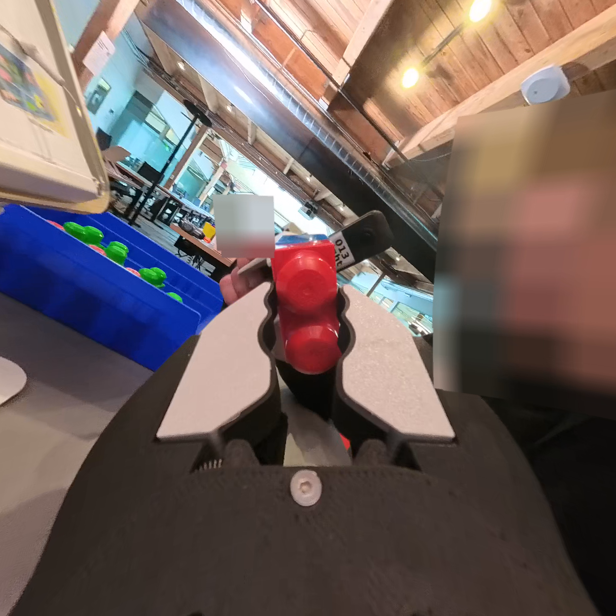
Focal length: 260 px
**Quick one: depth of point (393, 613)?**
roughly 3.6 centimetres

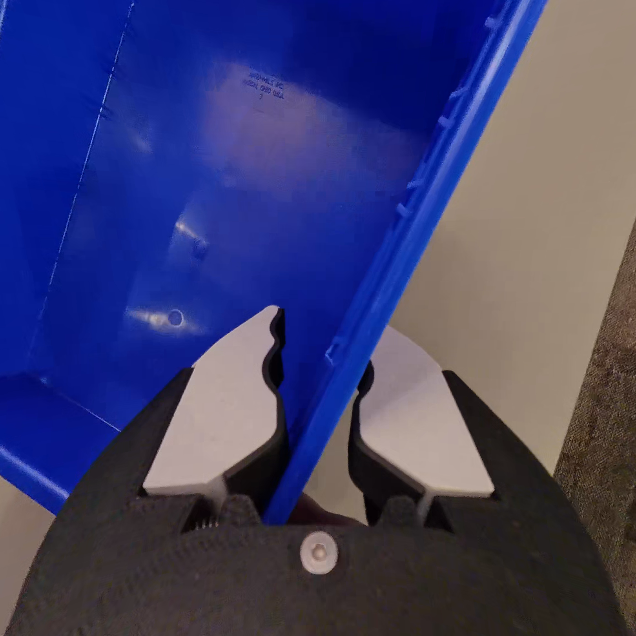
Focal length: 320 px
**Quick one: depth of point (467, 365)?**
roughly 20.7 centimetres

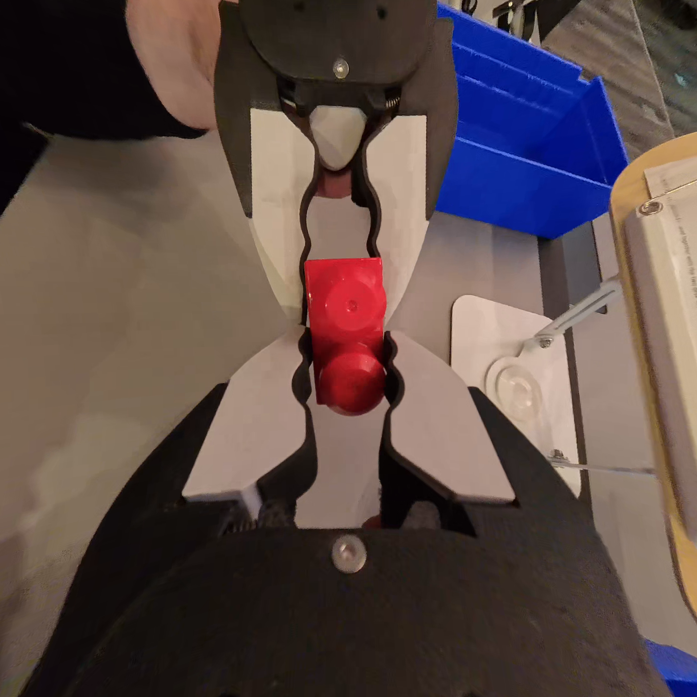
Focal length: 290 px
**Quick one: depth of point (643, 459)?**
roughly 37.1 centimetres

